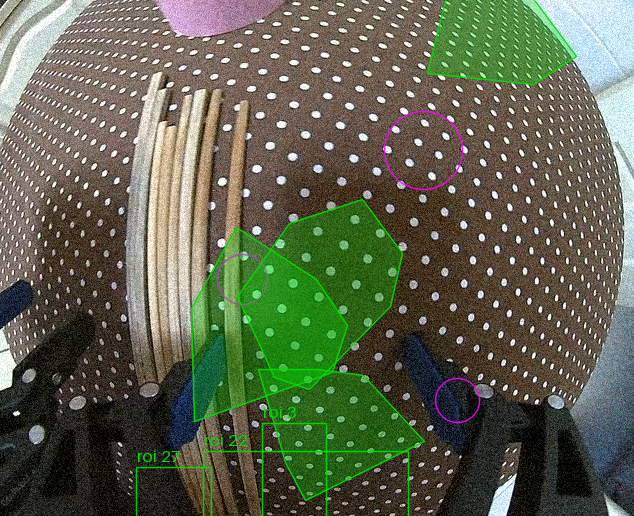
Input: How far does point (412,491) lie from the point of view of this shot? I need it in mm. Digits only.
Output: 114
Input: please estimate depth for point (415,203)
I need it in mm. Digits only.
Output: 113
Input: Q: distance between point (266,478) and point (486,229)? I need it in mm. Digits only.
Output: 170
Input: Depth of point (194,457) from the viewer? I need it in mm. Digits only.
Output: 108
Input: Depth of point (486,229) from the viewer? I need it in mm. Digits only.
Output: 113
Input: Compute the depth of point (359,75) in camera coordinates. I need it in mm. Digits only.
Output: 112
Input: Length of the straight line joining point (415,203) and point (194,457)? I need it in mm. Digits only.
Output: 167
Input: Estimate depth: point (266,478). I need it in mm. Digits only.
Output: 112
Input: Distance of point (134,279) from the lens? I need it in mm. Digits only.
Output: 109
